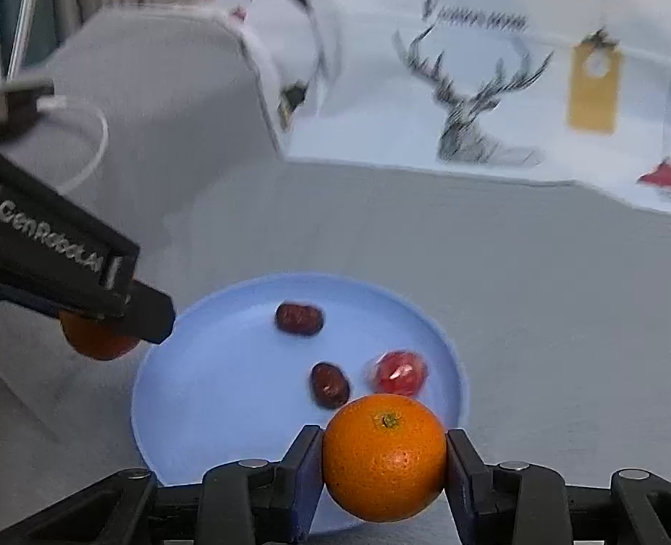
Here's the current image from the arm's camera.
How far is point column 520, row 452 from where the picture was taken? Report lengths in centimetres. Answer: ~28.9 centimetres
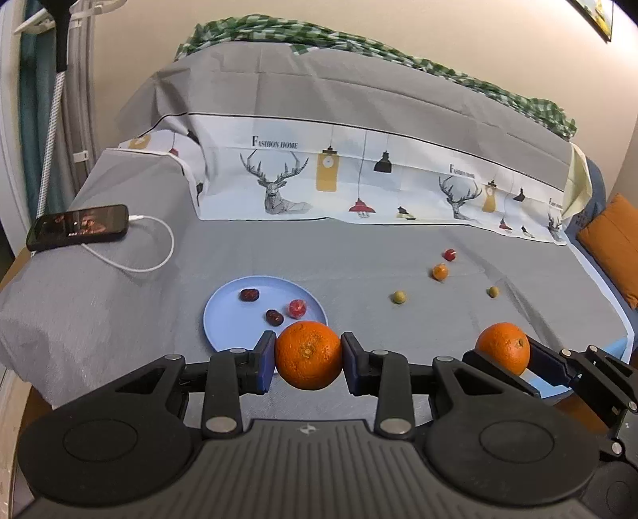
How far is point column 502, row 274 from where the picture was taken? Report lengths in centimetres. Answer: ~67.4 centimetres
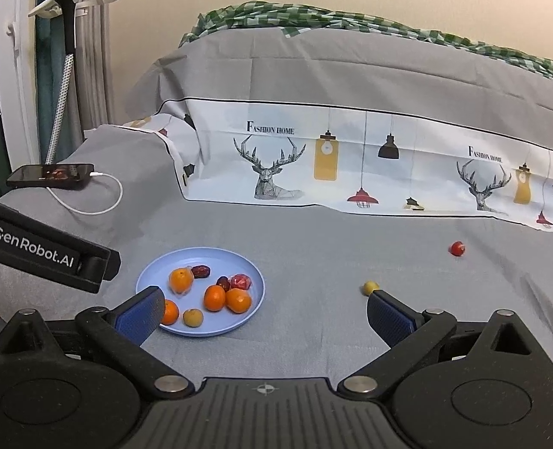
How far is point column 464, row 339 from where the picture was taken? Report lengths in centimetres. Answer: ~7.8 centimetres
